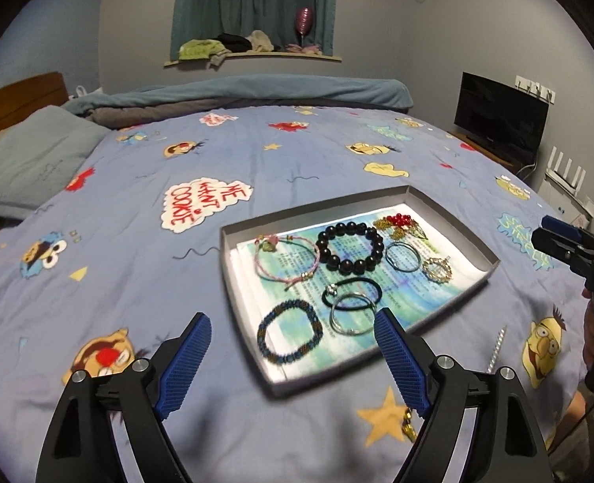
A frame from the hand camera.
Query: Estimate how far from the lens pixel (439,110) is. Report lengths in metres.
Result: 1.539 metres
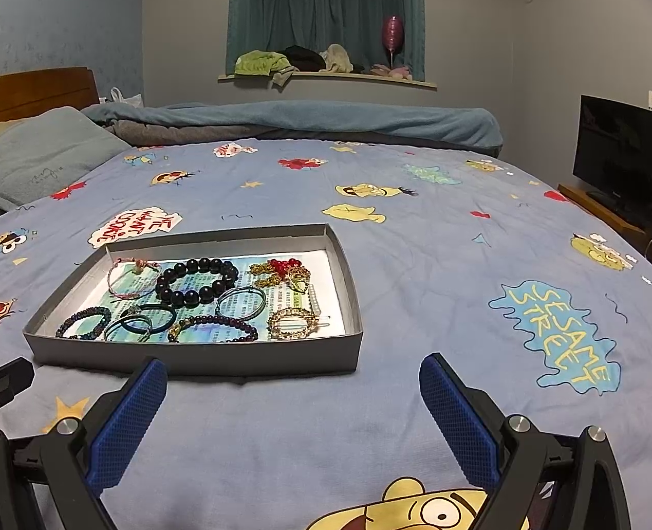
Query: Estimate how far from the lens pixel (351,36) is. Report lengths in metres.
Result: 2.301 metres
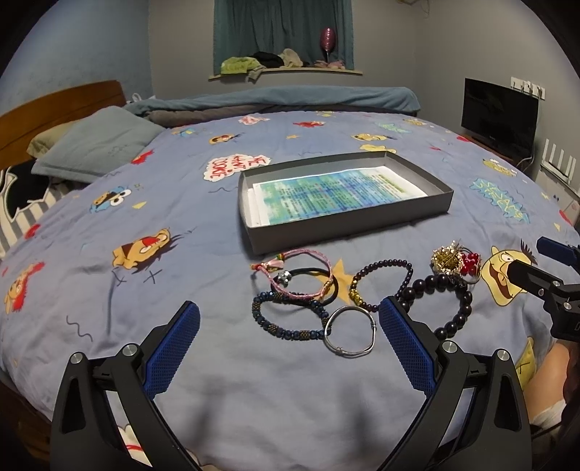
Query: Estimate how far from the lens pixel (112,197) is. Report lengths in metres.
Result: 0.396 metres
